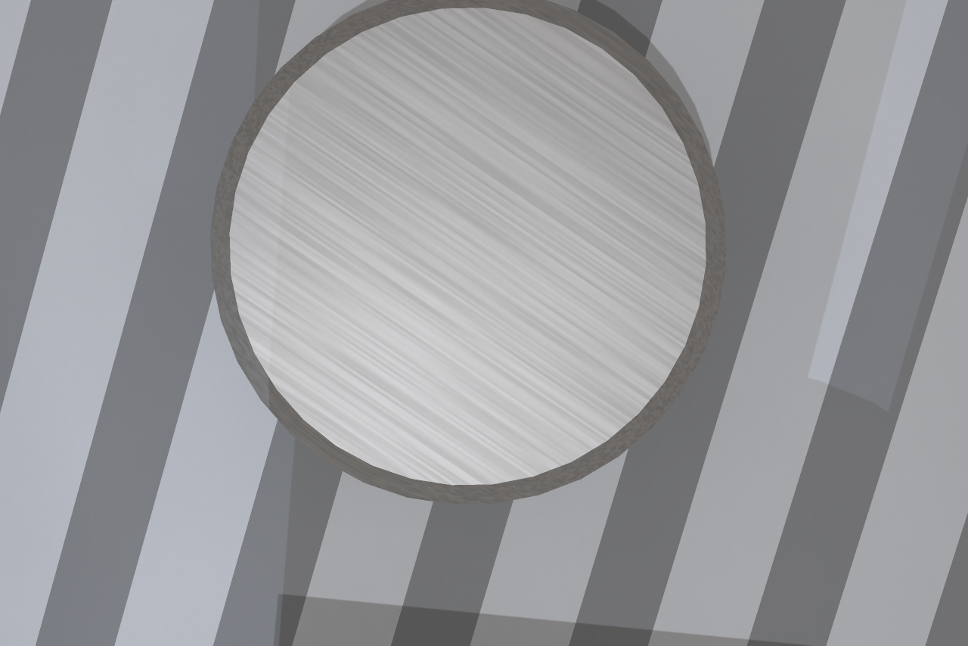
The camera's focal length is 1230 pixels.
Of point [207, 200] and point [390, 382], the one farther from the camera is point [207, 200].
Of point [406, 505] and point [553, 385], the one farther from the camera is point [406, 505].
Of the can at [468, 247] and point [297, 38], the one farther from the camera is point [297, 38].
